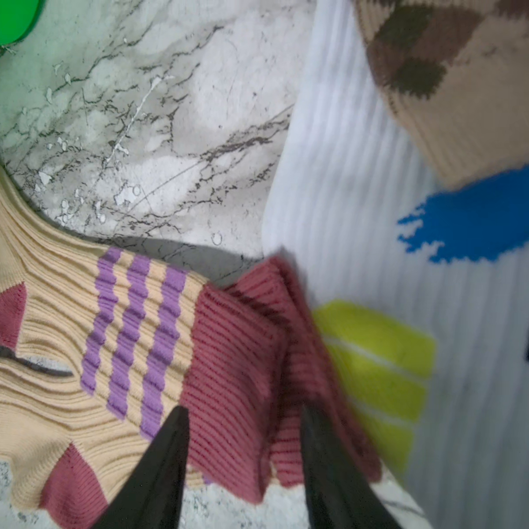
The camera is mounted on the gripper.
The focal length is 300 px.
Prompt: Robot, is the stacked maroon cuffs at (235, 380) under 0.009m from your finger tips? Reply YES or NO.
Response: NO.

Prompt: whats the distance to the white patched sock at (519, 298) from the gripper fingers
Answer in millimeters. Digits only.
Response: 83

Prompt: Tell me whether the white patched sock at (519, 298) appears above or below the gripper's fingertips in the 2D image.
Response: Above.

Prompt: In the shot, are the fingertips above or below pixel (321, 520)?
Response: Above.

